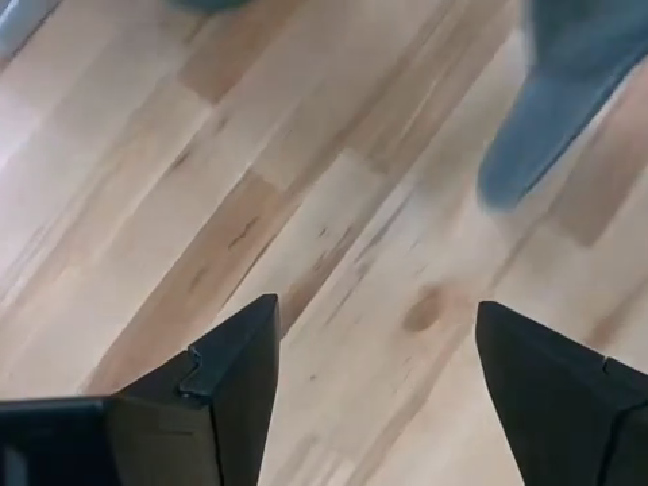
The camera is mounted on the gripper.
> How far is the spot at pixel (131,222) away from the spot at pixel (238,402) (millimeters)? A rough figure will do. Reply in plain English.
Estimated: 259 millimetres.
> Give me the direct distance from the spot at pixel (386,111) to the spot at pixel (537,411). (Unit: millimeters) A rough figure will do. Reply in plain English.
They're about 254 millimetres apart.
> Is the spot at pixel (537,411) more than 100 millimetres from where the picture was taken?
No.
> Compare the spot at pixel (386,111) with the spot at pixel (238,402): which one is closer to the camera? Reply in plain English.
The spot at pixel (238,402) is nearer the lens.
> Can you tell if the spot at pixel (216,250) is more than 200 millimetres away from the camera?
Yes.
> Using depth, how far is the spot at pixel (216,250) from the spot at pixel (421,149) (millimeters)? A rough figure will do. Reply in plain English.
Estimated: 154 millimetres.
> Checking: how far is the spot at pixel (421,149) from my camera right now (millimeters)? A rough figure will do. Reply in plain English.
Roughly 296 millimetres from the viewpoint.
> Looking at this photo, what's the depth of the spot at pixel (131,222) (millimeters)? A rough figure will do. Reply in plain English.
I'd estimate 301 millimetres.
